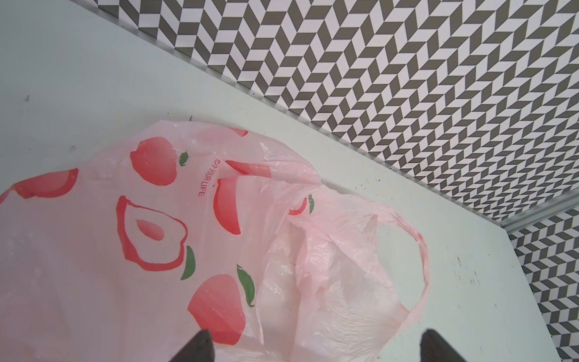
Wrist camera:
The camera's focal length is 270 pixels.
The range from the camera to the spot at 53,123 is 0.291 m.
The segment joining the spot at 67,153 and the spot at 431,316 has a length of 0.544 m.
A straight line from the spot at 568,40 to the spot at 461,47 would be 0.146 m long.
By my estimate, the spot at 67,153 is 0.283 m from the camera.
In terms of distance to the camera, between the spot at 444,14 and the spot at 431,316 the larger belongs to the spot at 431,316.
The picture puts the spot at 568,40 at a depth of 0.363 m.
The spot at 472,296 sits 0.525 m from the camera.
